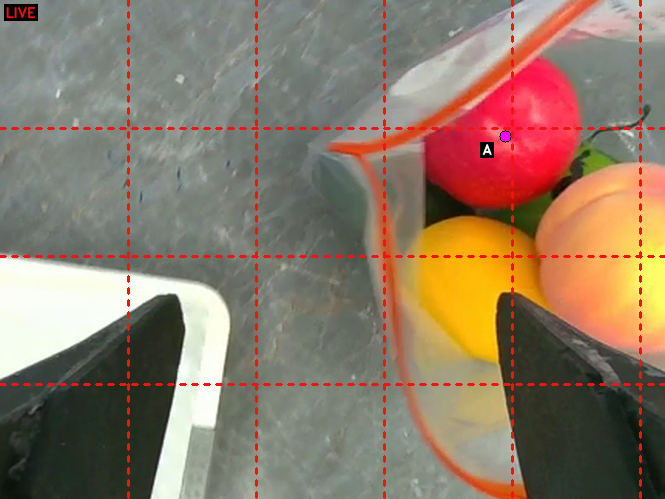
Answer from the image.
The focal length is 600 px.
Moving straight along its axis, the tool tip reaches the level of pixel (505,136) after 124 millimetres.
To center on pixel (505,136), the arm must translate right.
